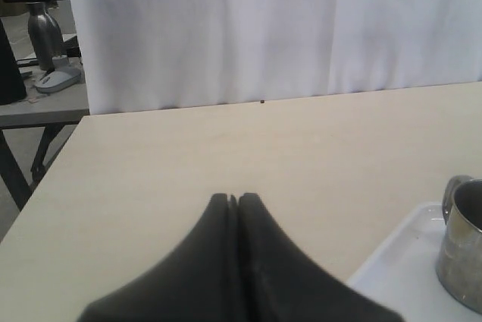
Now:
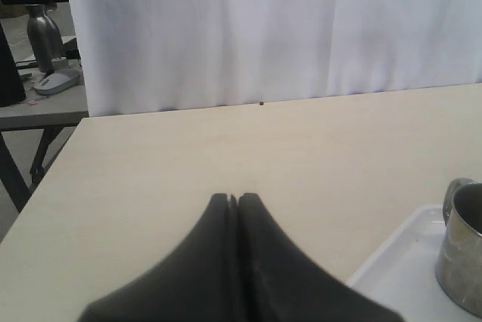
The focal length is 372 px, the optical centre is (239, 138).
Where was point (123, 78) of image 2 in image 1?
[124, 76]
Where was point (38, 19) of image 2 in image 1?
[38, 17]
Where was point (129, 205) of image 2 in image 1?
[130, 202]
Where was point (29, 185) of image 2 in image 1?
[30, 183]
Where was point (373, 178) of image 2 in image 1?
[373, 176]
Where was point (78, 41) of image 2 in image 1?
[79, 39]
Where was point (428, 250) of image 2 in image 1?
[429, 248]
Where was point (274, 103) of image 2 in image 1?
[275, 101]
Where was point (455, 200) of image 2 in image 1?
[455, 197]
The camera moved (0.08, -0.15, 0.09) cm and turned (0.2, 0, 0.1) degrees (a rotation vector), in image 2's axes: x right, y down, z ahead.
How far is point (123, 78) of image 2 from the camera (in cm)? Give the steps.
In image 1: (124, 76)
Lens distortion: small
Without the rotation = (124, 76) rotated by (-0.2, 0, -0.1) degrees = (124, 78)
Disparity in x = 124 − 123 = 1 px, too small to triangulate
Depth ≈ 71.7 cm
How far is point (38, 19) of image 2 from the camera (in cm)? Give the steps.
In image 1: (38, 17)
Lens distortion: small
Without the rotation = (38, 17) rotated by (-0.2, 0, -0.1) degrees = (38, 19)
Disparity in x = 38 − 38 = 0 px, too small to triangulate
Depth ≈ 114.5 cm
